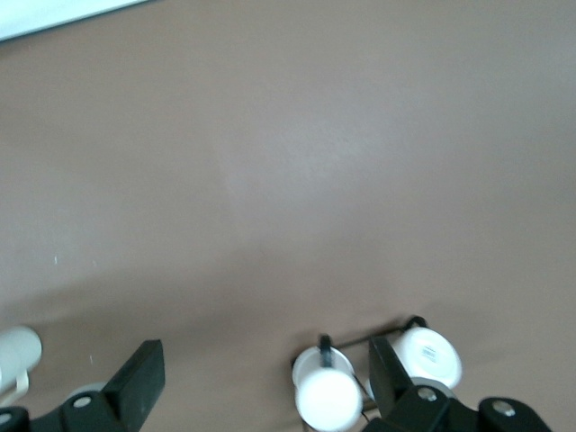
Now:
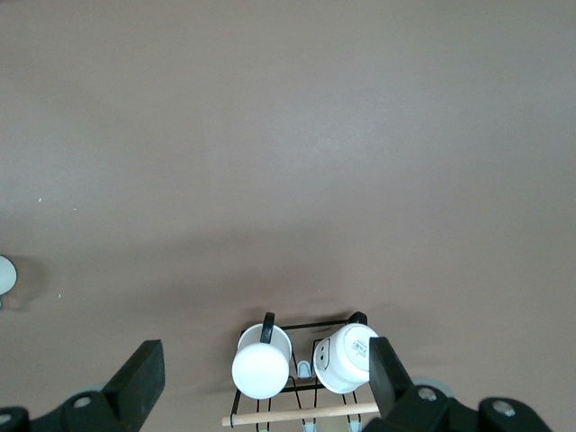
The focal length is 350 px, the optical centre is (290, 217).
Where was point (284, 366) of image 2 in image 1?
[354, 389]
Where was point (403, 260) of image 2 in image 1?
[445, 253]
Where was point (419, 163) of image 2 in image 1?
[442, 150]
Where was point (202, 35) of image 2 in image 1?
[200, 61]
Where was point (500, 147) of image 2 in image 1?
[520, 119]
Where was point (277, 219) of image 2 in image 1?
[308, 234]
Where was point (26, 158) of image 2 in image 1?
[35, 219]
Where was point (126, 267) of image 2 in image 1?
[158, 315]
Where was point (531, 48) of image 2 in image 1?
[530, 17]
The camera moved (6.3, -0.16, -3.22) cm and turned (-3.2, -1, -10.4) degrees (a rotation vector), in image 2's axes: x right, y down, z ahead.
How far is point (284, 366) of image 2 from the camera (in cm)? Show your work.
Match in image 1: (354, 389)
Lens distortion: small
With the camera's turn undone = (354, 389) rotated by (3.2, 1, 10.4) degrees = (329, 375)
Shift in x = 329 − 284 = 45 px
Pixels from centre = 329 − 290 = 39 px
Depth = (focal length × move right − pixels from centre × move ahead) ÷ shift = (350 × 6.3 − 39 × (-3.22)) ÷ 45 = (2205 − (-125.58)) ÷ 45 = 2330.58 ÷ 45 = 51.8 cm
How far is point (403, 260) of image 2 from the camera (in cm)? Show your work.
Match in image 1: (445, 253)
Lens distortion: small
With the camera's turn undone = (445, 253) rotated by (3.2, 1, 10.4) degrees = (444, 262)
Shift in x = 444 − 403 = 41 px
Pixels from centre = 444 − 290 = 154 px
Depth = (focal length × move right − pixels from centre × move ahead) ÷ shift = (350 × 6.3 − 154 × (-3.22)) ÷ 41 = (2205 − (-495.88)) ÷ 41 = 2700.88 ÷ 41 = 65.9 cm
